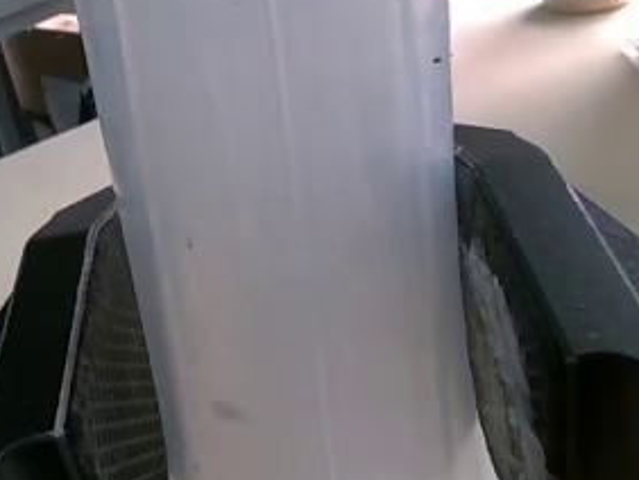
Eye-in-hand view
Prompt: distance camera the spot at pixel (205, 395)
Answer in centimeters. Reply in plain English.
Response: Depth: 8.5cm.

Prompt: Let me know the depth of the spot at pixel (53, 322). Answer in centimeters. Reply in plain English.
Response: Approximately 7.1cm.

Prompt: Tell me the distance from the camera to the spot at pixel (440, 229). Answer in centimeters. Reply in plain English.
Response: The depth is 8.3cm.

